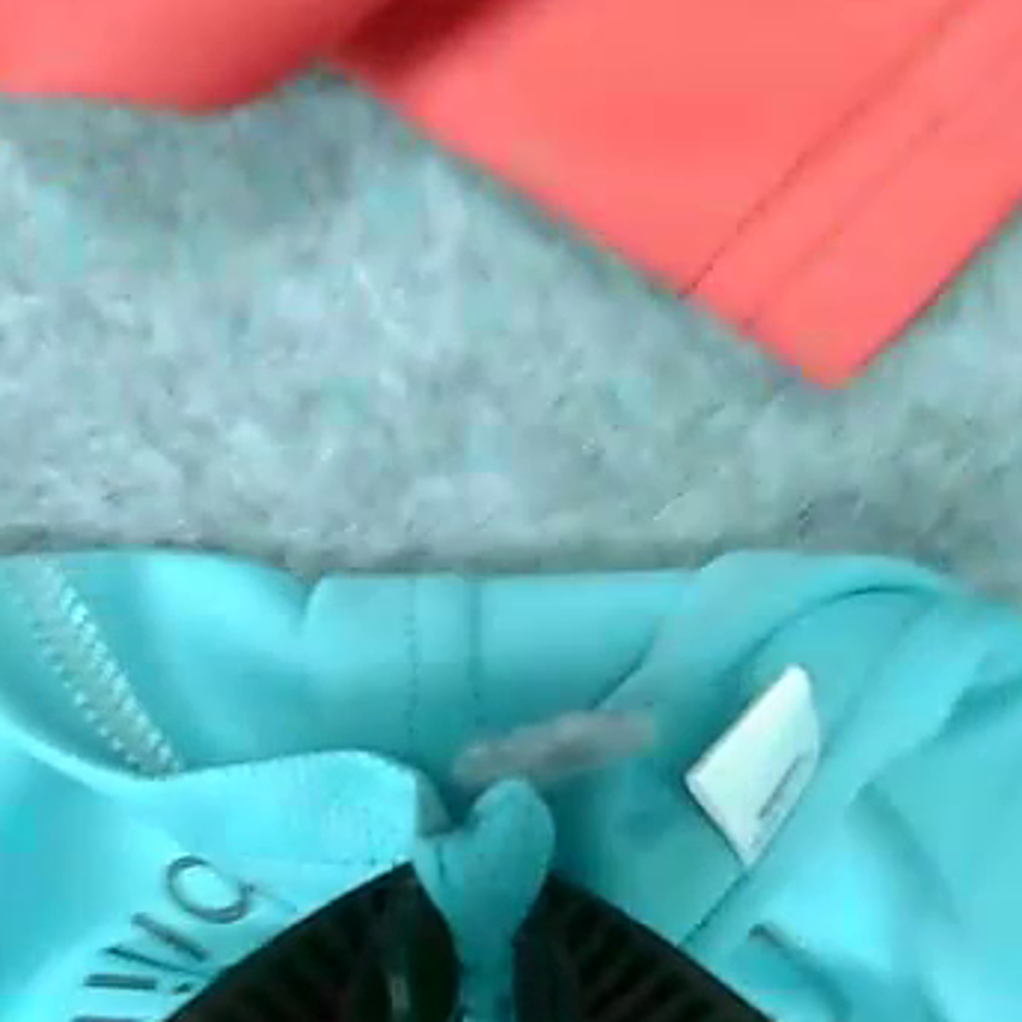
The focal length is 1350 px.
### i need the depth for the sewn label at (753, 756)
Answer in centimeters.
14.4 cm

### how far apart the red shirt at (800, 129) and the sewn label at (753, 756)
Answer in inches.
2.5 in

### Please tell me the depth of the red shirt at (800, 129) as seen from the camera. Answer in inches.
5.1 in

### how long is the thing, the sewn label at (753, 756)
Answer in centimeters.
1.6 cm

